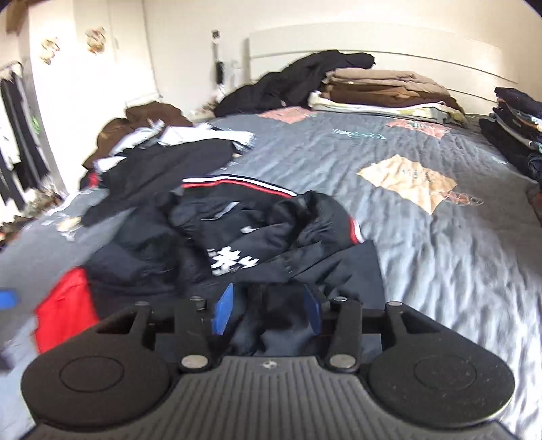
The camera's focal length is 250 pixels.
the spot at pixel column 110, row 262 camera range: 0.29 m
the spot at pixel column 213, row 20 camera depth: 1.38 m
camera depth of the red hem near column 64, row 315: 0.24 m
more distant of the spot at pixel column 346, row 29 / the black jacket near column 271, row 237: The spot at pixel column 346, row 29
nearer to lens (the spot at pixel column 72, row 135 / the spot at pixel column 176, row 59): The spot at pixel column 72, row 135
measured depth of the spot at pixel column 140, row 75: 1.78 m
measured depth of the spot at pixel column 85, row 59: 1.24 m
